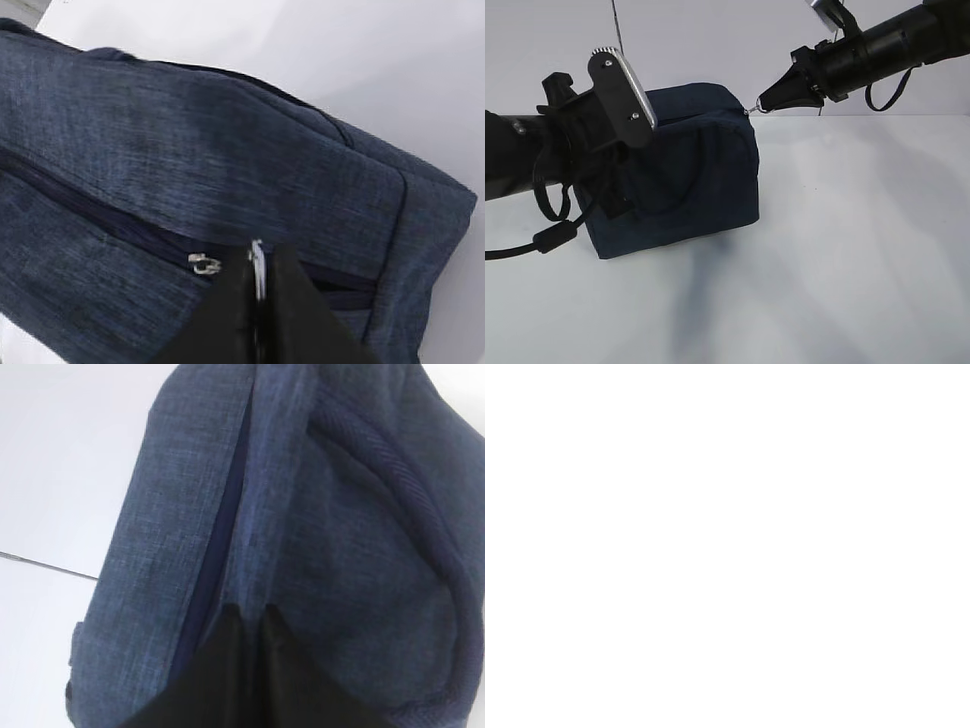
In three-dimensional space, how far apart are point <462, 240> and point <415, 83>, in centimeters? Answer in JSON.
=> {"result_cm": 10.1}
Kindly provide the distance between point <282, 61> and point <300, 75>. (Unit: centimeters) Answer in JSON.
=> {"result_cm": 2.4}
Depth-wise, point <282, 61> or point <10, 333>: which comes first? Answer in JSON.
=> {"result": "point <282, 61>"}
